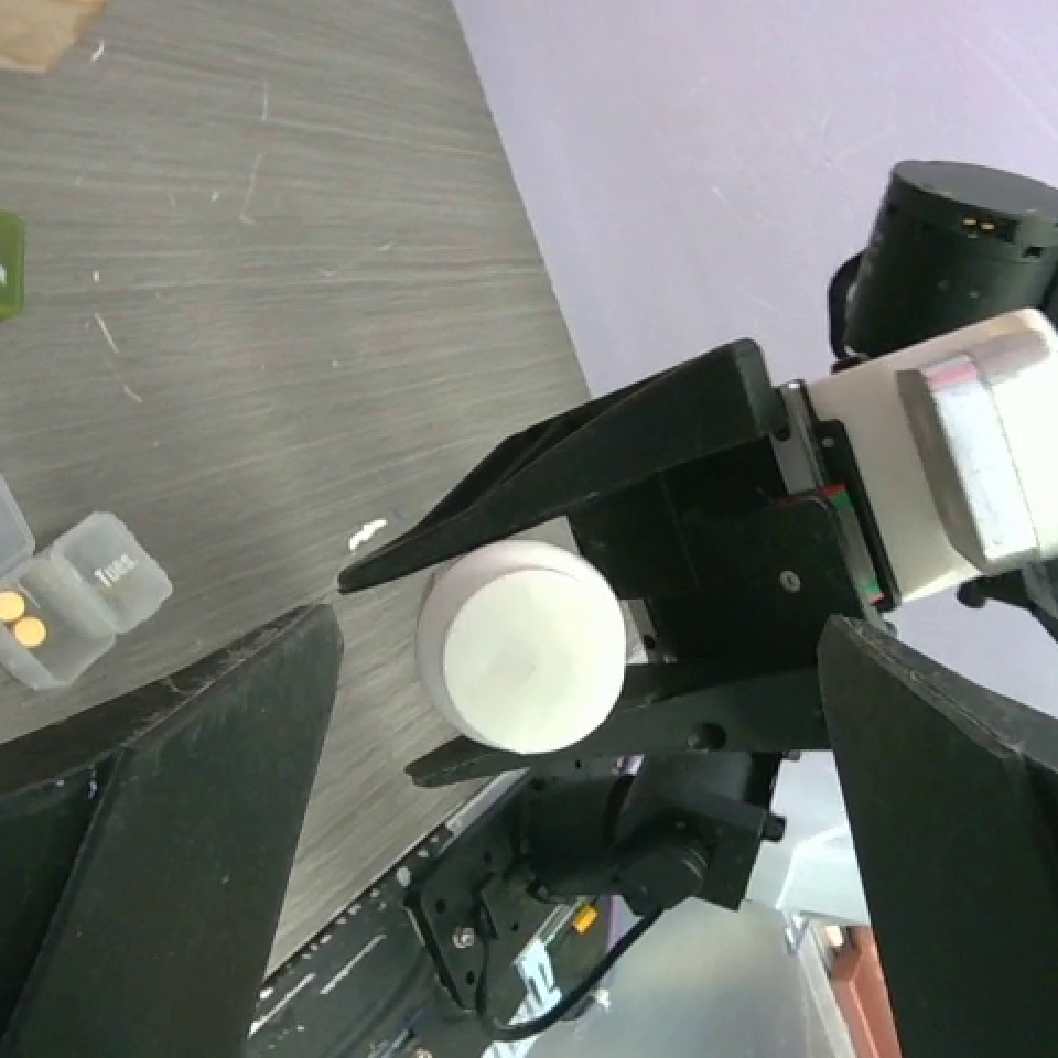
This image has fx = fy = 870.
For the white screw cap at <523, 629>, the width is 4.4 centimeters.
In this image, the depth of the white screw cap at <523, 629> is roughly 18.3 centimeters.
